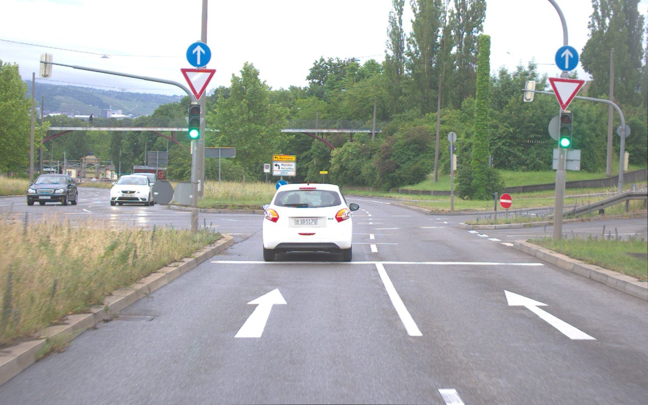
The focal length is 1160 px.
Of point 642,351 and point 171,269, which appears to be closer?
point 642,351

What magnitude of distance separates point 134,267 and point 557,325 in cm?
523

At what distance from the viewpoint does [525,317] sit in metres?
13.0

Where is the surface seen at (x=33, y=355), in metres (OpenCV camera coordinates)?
(-2.34, 1.27, 9.40)

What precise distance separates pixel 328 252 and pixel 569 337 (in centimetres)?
1016

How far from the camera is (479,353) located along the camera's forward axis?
10426 mm

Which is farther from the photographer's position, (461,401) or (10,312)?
(10,312)

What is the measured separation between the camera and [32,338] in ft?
33.0

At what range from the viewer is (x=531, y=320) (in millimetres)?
12984

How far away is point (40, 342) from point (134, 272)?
545cm

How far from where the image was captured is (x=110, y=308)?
12.7 metres

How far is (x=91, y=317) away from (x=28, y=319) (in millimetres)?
1914

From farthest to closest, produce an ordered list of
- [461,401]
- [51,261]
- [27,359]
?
[51,261] > [27,359] > [461,401]

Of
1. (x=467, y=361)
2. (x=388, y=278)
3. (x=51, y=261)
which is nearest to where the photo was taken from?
(x=467, y=361)

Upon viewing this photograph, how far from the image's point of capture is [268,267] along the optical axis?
19.9 m

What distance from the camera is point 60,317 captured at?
1120cm

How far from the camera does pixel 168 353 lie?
10.3m

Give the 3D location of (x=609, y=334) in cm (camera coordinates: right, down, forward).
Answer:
(294, 138, 1182)

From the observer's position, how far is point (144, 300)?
14.5 metres

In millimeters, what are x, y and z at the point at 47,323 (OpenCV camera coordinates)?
(-2463, 1119, 10391)

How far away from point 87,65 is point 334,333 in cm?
3849

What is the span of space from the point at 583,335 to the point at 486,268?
8.50 metres

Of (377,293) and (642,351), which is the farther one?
(377,293)
